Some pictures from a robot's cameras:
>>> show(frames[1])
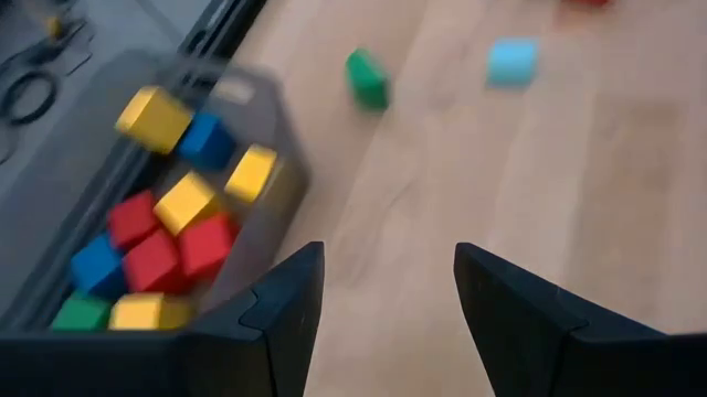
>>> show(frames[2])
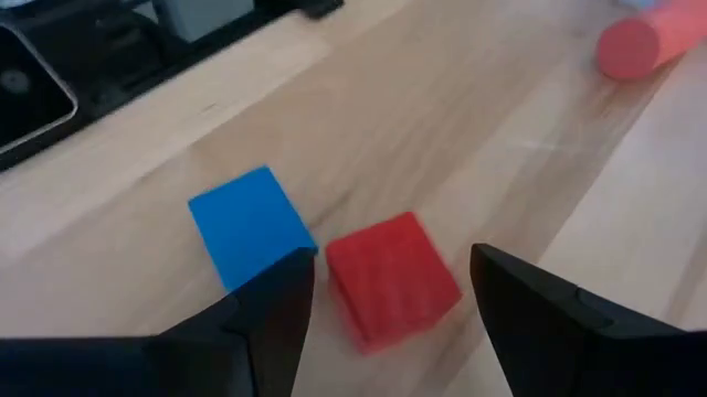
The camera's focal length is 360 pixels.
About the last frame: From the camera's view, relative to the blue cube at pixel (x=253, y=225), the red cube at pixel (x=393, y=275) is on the right.
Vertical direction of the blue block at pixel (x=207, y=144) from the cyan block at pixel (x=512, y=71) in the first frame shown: down
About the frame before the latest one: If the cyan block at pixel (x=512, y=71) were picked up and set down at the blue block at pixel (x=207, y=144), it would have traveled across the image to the left.
